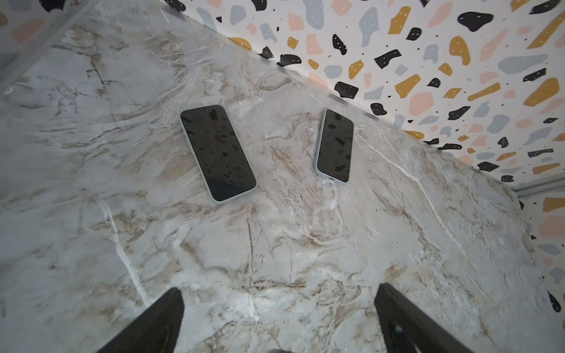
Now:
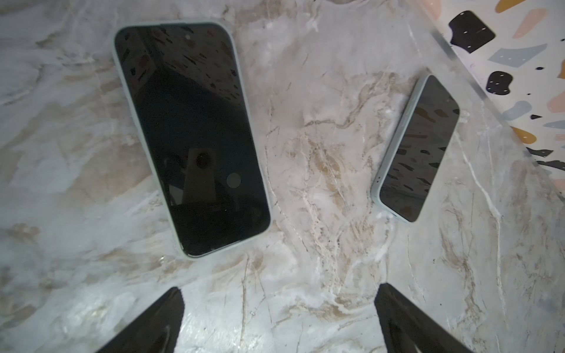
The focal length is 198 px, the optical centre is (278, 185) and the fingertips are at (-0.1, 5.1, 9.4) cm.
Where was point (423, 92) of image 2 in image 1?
[326, 118]
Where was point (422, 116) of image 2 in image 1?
[330, 127]
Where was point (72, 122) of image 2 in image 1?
[162, 147]
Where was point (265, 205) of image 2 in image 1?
[252, 174]
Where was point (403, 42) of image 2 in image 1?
[309, 99]
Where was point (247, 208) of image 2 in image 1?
[243, 176]
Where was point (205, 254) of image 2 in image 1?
[224, 201]
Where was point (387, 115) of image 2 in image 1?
[311, 130]
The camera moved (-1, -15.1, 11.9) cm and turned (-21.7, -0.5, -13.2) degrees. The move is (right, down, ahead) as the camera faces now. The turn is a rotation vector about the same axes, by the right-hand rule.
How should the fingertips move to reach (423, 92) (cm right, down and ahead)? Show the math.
In image 1: (326, 118)
Lens distortion: small
Corrected for the turn = (326, 118) rotated by (21.7, 0.5, 13.2) degrees = (366, 35)
Disparity in x = 366 - 423 = -57 px
Pixels from centre = 366 - 278 = 88 px
Depth = (focal length * move right - pixels from centre * move ahead) / disparity = (198 * (-1) - 88 * 11.9) / (-57) = (-198 - 1047.2) / (-57) = -1245.2 / (-57) = 21.8 cm
Right of the camera: about 15.9 cm
Down from the camera: about -9.7 cm
Offset = (right, down, depth) - fingertips = (15.9, -9.7, 21.8) - (-0.1, 5.1, 9.4) = (16.0, -14.8, 12.4) cm
Between the fingers? no
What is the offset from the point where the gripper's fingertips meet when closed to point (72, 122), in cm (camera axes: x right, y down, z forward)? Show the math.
In image 1: (162, 147)
Lens distortion: small
Corrected for the turn = (162, 147) rotated by (21.7, 0.5, 13.2) degrees = (165, 27)
Disparity in y = 27 - 122 = -95 px
Pixels from centre = 27 - 185 = -158 px
Depth = (focal length * move down - pixels from centre * move ahead) / disparity = (198 * (-15.1) - (-158) * 11.9) / (-95) = (-2989.8 - (-1880.2)) / (-95) = -1109.6 / (-95) = 11.7 cm
Right of the camera = (x - centre x) * depth / focal length = (72 - 278) * 11.7 / 198 = -12.2 cm
Down from the camera = (y - centre y) * depth / focal length = (122 - 185) * 11.7 / 198 = -3.7 cm
Offset = (right, down, depth) - fingertips = (-12.2, -3.7, 11.7) - (-0.1, 5.1, 9.4) = (-12.1, -8.8, 2.3) cm
Between the fingers? no
